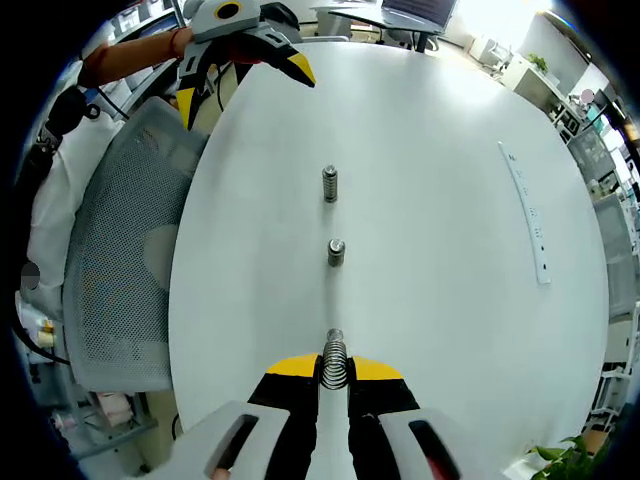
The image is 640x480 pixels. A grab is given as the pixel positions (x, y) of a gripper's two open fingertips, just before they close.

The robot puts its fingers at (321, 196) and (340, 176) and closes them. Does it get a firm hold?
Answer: Yes

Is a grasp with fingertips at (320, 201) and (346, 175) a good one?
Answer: Yes

